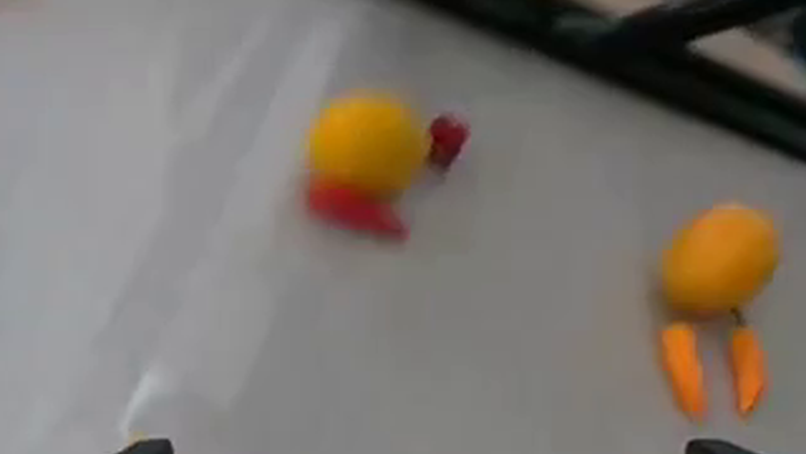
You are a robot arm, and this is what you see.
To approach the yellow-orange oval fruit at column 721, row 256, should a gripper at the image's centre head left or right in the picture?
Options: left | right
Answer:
right
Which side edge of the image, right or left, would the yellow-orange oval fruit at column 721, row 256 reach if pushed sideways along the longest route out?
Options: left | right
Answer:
left
